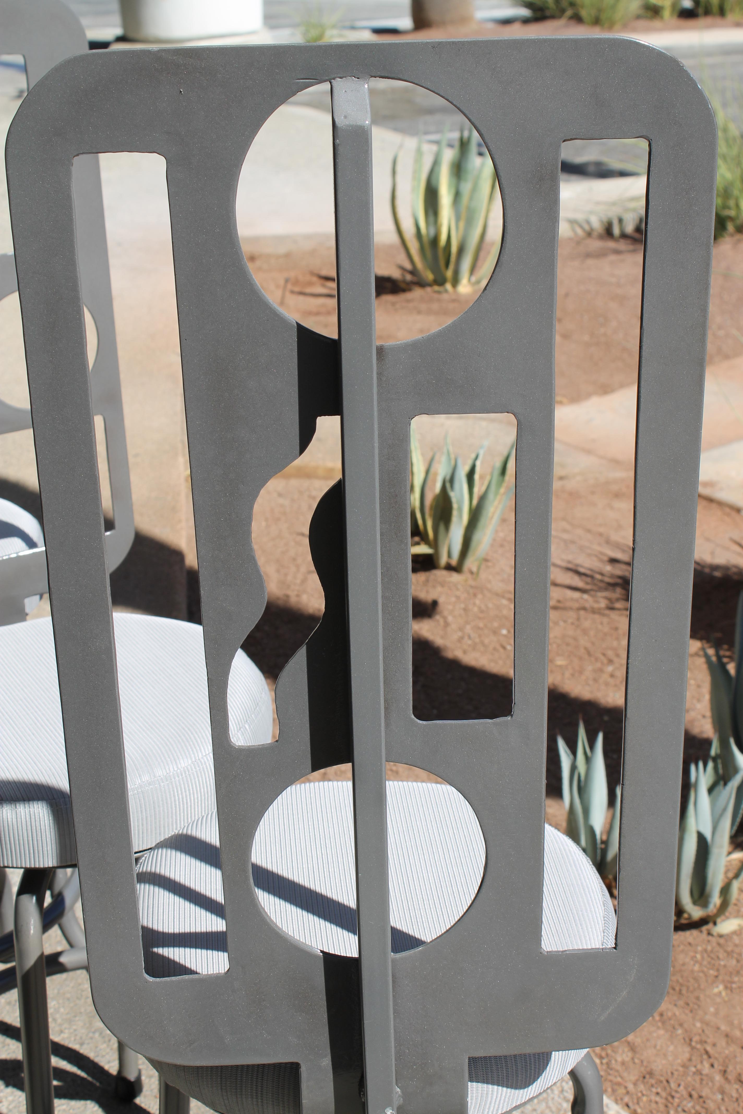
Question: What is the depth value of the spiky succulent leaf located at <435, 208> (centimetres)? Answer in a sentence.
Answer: Along the camera's viewing axis, the spiky succulent leaf located at <435, 208> is 471.9 centimetres out.

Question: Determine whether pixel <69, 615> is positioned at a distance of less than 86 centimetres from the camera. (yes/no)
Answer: no

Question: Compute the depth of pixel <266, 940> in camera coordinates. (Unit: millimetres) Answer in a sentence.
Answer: Looking through the camera, pixel <266, 940> is about 2081 millimetres away.

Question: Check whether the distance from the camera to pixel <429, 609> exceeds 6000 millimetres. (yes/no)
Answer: no

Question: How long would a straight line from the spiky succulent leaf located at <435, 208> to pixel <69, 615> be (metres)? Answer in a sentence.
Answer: The distance from the spiky succulent leaf located at <435, 208> to pixel <69, 615> is 2.946 metres.

